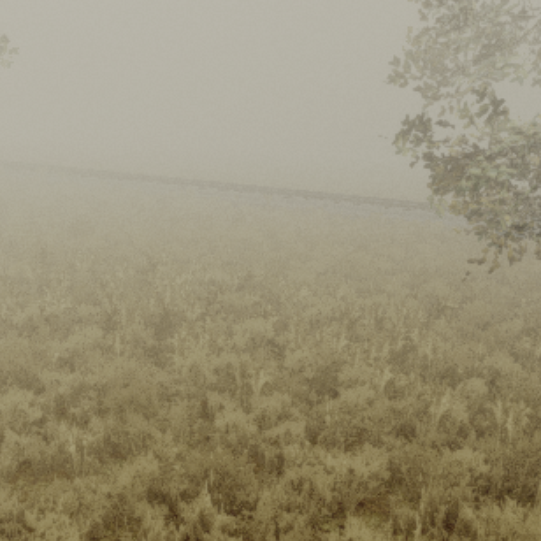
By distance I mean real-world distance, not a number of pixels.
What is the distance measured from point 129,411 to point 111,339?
6.26ft

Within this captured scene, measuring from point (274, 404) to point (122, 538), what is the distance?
2.47 meters

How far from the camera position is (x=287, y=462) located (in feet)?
20.3

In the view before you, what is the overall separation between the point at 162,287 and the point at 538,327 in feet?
22.7

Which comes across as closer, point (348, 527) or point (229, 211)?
point (348, 527)

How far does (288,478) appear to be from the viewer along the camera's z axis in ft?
18.3

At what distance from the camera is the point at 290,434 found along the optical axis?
6643 millimetres

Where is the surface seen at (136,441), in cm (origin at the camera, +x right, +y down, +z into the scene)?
(-149, 188, 632)

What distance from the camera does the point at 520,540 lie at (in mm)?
4703

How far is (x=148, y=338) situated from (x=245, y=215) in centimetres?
1317

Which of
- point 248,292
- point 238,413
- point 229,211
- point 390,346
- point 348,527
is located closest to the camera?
point 348,527

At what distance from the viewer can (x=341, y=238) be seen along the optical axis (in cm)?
1799

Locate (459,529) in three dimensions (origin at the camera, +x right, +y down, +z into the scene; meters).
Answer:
(1.77, 2.42, 5.46)

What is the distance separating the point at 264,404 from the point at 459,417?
2340 mm

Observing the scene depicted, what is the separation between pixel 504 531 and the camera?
4717mm

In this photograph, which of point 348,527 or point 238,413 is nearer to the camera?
point 348,527

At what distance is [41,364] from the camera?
7449 mm

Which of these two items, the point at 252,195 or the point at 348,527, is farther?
the point at 252,195

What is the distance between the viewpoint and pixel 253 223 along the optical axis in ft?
63.3

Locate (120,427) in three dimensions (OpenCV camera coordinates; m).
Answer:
(-1.69, 1.75, 6.40)

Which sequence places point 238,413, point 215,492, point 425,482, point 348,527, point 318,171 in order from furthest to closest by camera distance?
point 318,171
point 238,413
point 425,482
point 215,492
point 348,527

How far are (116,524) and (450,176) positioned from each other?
27.8 ft
